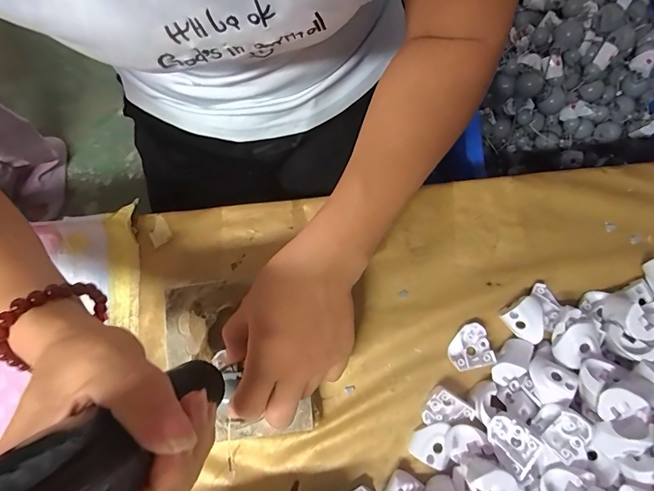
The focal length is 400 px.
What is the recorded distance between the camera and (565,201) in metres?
0.329

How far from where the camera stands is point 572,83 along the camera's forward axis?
0.595 m

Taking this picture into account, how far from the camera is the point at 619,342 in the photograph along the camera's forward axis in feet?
0.926

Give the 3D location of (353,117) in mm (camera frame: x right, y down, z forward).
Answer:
(26, -123, 384)

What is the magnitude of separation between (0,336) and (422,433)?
26.8 cm

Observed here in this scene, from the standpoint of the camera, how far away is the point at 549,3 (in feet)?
1.882

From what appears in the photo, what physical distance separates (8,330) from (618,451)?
0.361 metres

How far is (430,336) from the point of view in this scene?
0.314m

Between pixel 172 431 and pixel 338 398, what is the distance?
18.6 centimetres

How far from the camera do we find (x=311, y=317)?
24.0cm

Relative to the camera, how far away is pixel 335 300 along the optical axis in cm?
24.9

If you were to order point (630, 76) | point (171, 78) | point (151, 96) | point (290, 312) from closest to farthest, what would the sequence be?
point (290, 312), point (171, 78), point (151, 96), point (630, 76)

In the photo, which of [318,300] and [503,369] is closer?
[318,300]

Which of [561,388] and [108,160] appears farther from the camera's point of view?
[108,160]

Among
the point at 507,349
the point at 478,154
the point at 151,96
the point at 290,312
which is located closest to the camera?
the point at 290,312

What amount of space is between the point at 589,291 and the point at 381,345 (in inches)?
6.96

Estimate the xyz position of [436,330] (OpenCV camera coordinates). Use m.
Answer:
(0.088, 0.068, 0.314)

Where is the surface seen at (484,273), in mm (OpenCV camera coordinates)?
(130, 23, 322)

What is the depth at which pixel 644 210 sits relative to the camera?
0.326 metres

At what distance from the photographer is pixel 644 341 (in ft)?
0.901

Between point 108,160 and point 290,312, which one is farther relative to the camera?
point 108,160

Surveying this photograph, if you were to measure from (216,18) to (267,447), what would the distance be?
0.291 metres

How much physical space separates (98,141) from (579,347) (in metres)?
1.288
